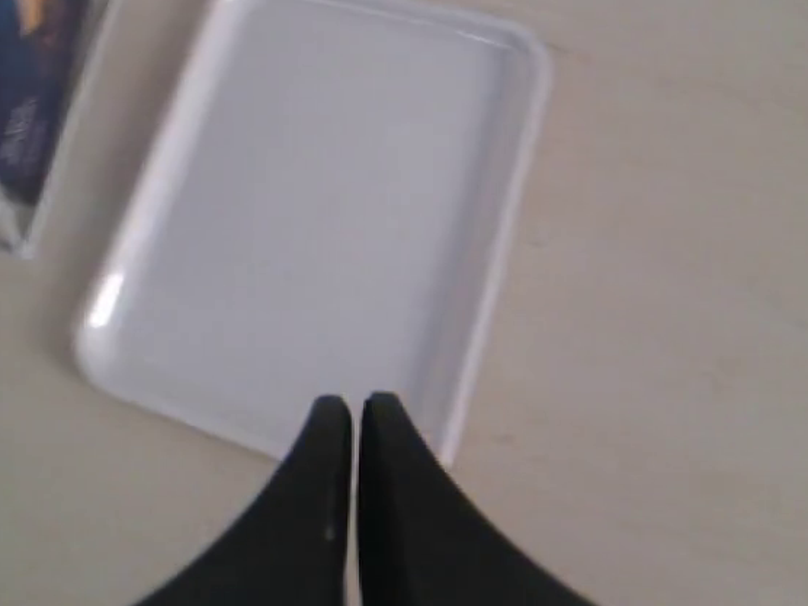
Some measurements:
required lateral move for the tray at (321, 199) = left
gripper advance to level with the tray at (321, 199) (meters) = 0.271
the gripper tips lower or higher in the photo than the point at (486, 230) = lower
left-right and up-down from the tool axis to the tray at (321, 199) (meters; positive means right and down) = [-0.018, 0.034]
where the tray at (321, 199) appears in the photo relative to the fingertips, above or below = above
